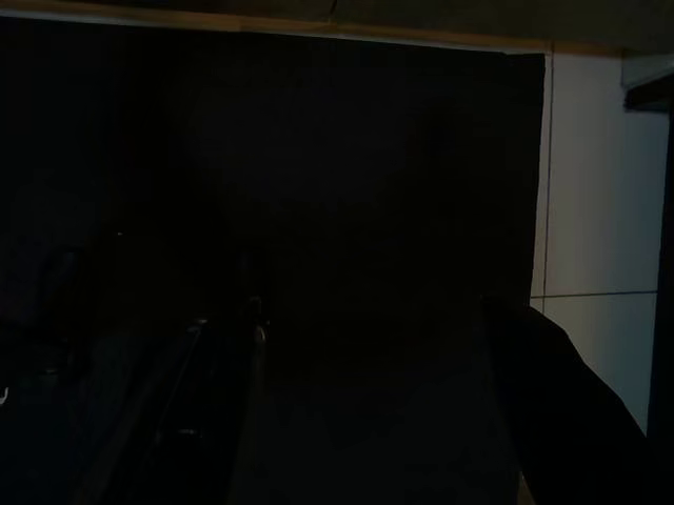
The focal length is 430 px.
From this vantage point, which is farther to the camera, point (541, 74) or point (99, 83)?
point (541, 74)

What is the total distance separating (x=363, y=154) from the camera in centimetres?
63.7

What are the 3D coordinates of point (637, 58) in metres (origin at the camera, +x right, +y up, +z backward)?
(0.472, 0.295, -0.667)

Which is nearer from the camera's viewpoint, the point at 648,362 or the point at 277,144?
the point at 277,144

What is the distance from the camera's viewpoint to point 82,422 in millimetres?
588

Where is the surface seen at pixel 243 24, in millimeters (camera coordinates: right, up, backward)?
(-126, 301, -577)

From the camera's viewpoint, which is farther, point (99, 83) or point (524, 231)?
point (524, 231)

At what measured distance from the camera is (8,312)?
0.566m

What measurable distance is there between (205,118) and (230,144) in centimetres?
4.8

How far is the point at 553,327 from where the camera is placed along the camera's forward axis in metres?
0.088

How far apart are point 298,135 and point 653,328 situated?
706mm

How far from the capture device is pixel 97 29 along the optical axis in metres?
0.576

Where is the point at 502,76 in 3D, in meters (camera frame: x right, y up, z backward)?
(0.260, 0.266, -0.663)

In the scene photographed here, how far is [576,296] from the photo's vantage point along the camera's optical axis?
2.359 ft

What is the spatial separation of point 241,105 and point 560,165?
513 mm

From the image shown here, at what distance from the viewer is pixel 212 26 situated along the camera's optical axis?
57.4 cm

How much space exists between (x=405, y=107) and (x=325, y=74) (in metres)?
0.129

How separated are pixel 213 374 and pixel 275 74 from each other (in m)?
0.601

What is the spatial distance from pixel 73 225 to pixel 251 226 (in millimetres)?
241

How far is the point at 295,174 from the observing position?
0.625 metres

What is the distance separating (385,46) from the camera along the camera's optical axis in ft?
2.065
